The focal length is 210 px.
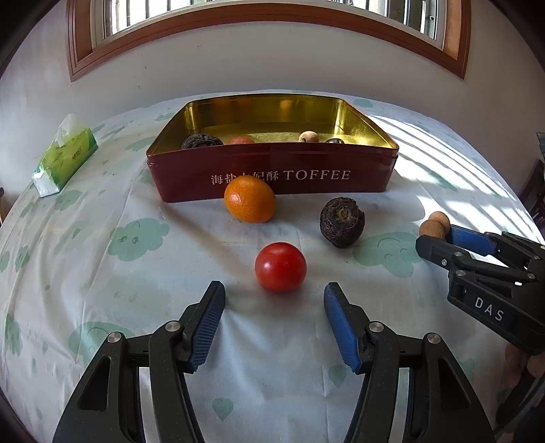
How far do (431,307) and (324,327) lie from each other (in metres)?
0.087

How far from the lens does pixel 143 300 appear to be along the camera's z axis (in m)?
0.117

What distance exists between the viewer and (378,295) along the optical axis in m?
0.124

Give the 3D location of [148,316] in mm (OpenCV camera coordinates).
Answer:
(-81, 55, 110)

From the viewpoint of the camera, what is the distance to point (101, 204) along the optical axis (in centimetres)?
17.8

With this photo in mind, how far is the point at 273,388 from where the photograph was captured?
88mm

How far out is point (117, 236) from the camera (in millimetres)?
151

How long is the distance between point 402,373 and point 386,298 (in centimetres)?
5.5

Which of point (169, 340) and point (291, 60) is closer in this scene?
point (169, 340)

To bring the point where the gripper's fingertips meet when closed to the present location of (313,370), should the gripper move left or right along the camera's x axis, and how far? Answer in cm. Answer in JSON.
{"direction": "right", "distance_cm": 2.2}

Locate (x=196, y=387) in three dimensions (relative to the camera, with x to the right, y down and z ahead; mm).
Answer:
(-42, 86, 85)

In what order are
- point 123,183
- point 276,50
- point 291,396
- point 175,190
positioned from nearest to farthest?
1. point 291,396
2. point 175,190
3. point 123,183
4. point 276,50

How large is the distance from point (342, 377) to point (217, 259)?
111 mm

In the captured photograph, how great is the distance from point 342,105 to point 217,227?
0.263 meters

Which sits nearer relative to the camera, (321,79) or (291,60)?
(291,60)

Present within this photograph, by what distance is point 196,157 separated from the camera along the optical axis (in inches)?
5.86

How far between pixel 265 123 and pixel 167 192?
0.657 ft

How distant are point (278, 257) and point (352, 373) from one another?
3.21 inches

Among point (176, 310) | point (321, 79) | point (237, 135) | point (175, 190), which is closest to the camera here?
point (176, 310)

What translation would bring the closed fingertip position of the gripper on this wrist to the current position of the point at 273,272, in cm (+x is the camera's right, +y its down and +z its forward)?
(0.1, -1.2, -1.9)

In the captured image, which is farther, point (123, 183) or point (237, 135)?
point (237, 135)

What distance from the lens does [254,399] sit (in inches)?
3.28

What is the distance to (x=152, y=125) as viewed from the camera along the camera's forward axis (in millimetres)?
326

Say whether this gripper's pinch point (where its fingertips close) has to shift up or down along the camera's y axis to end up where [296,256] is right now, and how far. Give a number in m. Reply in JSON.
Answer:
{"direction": "up", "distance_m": 0.020}

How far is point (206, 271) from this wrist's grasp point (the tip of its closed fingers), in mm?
46

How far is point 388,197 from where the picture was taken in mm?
191

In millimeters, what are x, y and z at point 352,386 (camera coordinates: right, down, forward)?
(44, 87, 87)
